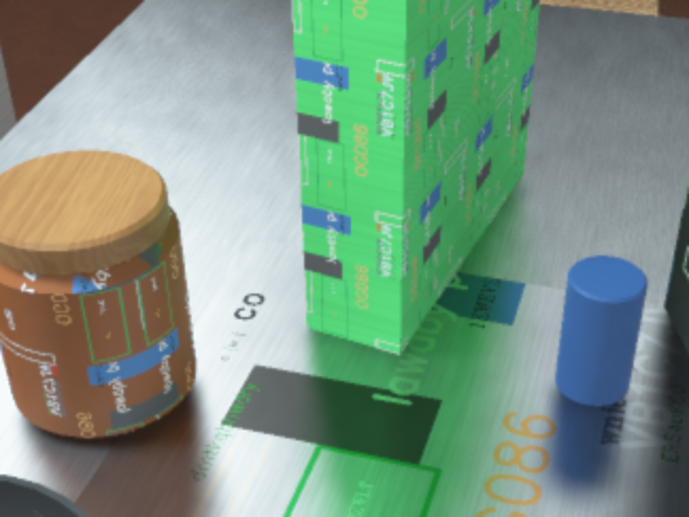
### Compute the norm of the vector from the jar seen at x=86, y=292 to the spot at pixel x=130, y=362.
~1.7 in

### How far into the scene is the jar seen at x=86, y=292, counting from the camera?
~17.8 in

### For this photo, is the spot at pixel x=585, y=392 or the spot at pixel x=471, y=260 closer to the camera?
The spot at pixel x=585, y=392

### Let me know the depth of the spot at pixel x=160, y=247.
~18.6 in

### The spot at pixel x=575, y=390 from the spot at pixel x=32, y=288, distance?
~9.4 in

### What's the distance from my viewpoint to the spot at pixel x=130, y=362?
~18.9 in

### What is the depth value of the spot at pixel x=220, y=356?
~21.6 in

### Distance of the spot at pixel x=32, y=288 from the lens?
~17.8 in

